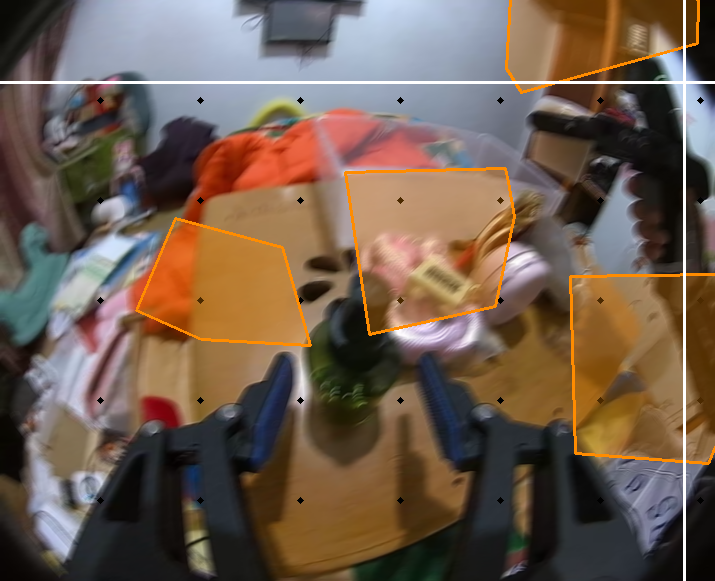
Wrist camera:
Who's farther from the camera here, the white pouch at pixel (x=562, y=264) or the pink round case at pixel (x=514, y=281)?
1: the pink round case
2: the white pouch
2
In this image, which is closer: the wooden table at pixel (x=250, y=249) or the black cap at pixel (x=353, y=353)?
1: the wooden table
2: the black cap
2
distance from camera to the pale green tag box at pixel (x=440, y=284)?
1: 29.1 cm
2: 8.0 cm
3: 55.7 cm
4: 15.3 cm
4
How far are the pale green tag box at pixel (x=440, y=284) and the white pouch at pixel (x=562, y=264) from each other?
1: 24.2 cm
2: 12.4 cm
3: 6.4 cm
2
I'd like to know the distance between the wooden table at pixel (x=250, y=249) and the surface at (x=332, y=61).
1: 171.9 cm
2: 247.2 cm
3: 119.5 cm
1
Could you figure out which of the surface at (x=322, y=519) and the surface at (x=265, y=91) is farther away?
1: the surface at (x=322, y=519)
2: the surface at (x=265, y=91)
2
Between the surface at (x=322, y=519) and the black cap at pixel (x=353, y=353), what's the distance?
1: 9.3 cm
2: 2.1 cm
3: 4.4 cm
1
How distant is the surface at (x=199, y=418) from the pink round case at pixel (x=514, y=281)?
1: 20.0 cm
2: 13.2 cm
1
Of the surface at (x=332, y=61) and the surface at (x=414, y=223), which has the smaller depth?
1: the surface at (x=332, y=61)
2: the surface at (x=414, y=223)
2
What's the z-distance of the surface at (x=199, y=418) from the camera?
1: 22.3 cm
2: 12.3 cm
2
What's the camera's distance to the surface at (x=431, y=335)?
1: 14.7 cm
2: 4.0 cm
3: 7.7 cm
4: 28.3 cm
1
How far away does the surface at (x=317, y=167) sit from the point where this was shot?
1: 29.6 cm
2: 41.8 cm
1
